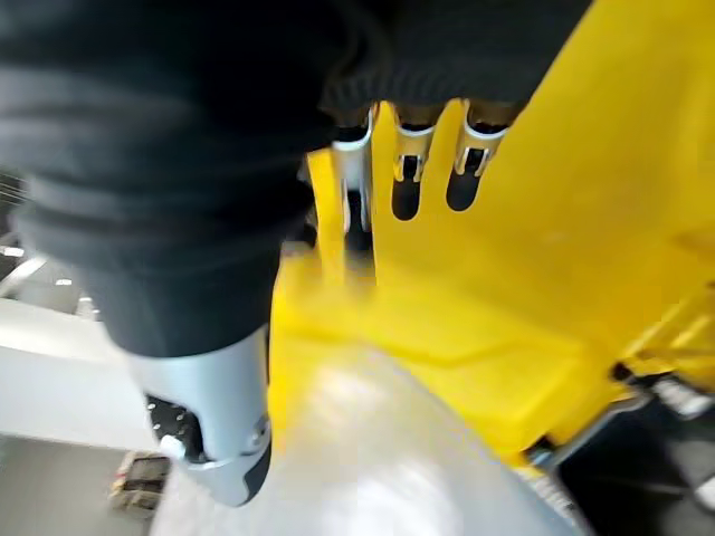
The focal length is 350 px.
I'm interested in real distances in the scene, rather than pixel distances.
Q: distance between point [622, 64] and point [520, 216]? about 84 mm
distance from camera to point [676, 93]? about 176 mm
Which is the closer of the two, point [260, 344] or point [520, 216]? point [260, 344]
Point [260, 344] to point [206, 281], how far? about 23 mm
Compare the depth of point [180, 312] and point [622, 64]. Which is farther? point [622, 64]
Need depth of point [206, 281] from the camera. about 60 mm
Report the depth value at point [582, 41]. about 164 mm
